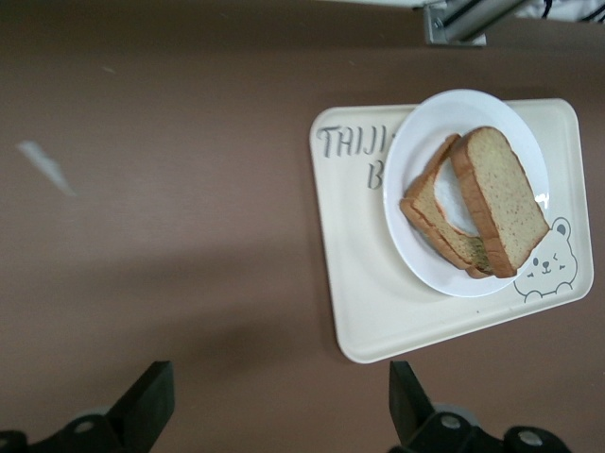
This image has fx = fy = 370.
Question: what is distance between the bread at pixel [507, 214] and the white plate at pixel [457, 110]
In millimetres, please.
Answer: 133 mm

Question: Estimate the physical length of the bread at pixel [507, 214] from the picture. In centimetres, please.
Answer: 14.3 cm

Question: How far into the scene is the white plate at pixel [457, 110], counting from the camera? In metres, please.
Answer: 0.412 m

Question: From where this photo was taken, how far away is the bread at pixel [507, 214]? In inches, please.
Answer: 14.3 in

